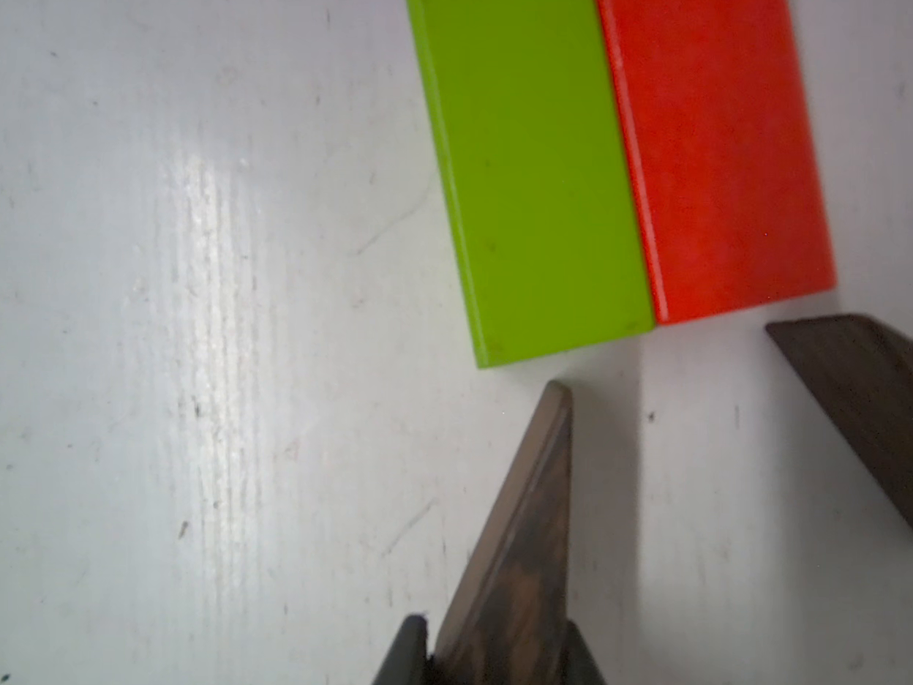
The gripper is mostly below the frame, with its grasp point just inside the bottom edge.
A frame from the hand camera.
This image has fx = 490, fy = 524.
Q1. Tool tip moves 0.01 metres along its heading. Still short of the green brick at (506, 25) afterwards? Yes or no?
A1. Yes.

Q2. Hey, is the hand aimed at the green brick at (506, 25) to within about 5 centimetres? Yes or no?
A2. No.

